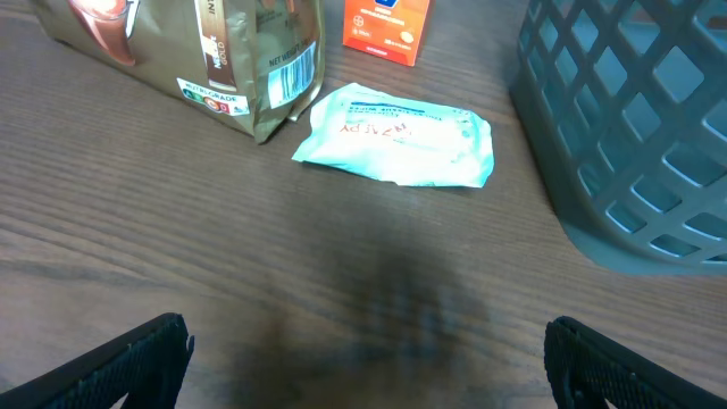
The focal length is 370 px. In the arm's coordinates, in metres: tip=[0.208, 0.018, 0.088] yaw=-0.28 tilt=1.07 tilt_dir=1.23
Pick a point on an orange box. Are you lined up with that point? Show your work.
Orange box: at (382, 22)
Going straight down, the gripper lands at: (340, 393)
Offset right in the image ≈ 0.020 m
Offset up in the image ≈ 0.269 m
Image right, in the arm's axes = (cos(yaw), sin(yaw)) = (cos(-0.28), sin(-0.28)) = (0.961, -0.276)
Image up, in the arm's axes = (-sin(yaw), cos(yaw)) = (0.276, 0.961)
Move = offset right × image right + offset up × image up = 0.020 × (0.961, -0.276) + 0.269 × (0.276, 0.961) = (0.093, 0.253) m
New position = tip + move = (0.208, 0.018) + (0.093, 0.253) = (0.301, 0.271) m
Length of the move = √(0.093² + 0.253²) = 0.270 m
Lined up (within 0.02 m)? 0.270 ≥ 0.02, so no
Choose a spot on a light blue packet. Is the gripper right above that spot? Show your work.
Light blue packet: at (407, 142)
Going straight down, the gripper lands at: (340, 393)
Offset right in the image ≈ 0.035 m
Offset up in the image ≈ 0.140 m
Image right, in the arm's axes = (cos(yaw), sin(yaw)) = (cos(-0.28), sin(-0.28)) = (0.961, -0.276)
Image up, in the arm's axes = (-sin(yaw), cos(yaw)) = (0.276, 0.961)
Move = offset right × image right + offset up × image up = 0.035 × (0.961, -0.276) + 0.140 × (0.276, 0.961) = (0.072, 0.125) m
New position = tip + move = (0.208, 0.018) + (0.072, 0.125) = (0.280, 0.143) m
Length of the move = √(0.072² + 0.125²) = 0.144 m
Lined up (within 0.02 m)? 0.144 ≥ 0.02, so no
